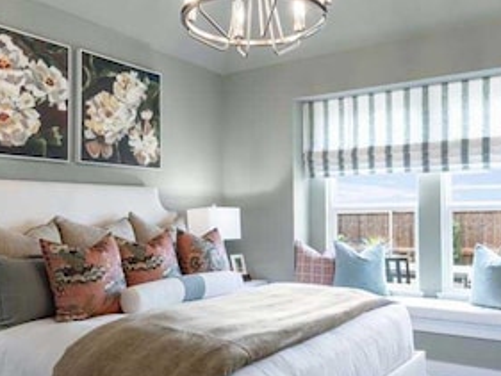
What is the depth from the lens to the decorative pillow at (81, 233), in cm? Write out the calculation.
Edges: (53, 219), (109, 234)
Physical size across the line of sight ≈ 34.1 cm
Size in pixels = sqrt((109 - 53)^2 + (234 - 219)^2) = 58 px
Focal length ≈ 520 px
Depth = focal length * physical size / size in pixels = 520 * 34.1 / 58 = 305.7 cm
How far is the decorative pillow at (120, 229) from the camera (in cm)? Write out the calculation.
Edges: (103, 228), (132, 228)
Physical size across the line of sight ≈ 20.0 cm
Size in pixels = 132 - 103 = 29 px
Depth = focal length * physical size / size in pixels = 520 * 20.0 / 29 = 358.6 cm
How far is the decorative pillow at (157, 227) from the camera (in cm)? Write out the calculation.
Edges: (133, 231), (181, 217)
Physical size across the line of sight ≈ 35.7 cm
Size in pixels = sqrt((181 - 133)^2 + (231 - 217)^2) = 50 px
Depth = focal length * physical size / size in pixels = 520 * 35.7 / 50 = 371.3 cm
